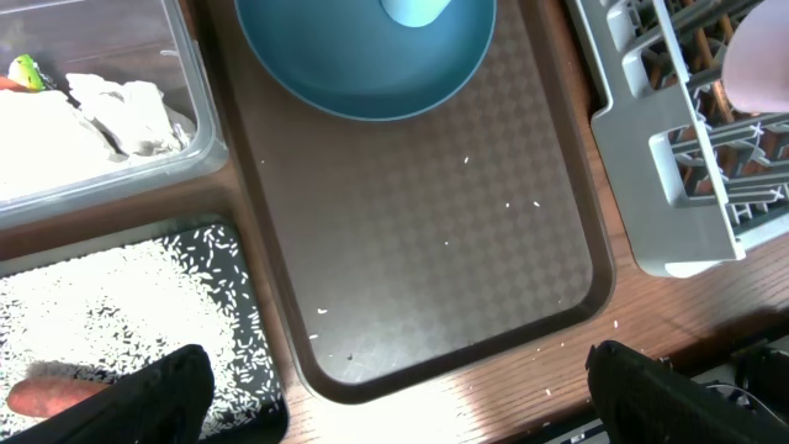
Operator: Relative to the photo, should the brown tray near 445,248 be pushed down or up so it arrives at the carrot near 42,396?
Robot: Down.
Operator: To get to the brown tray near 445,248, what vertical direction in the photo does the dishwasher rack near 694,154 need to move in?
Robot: Down.
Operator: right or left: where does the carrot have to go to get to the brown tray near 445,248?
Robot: Right.
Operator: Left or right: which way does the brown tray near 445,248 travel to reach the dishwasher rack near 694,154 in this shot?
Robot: Right.
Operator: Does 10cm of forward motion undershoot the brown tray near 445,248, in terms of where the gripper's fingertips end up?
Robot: Yep.
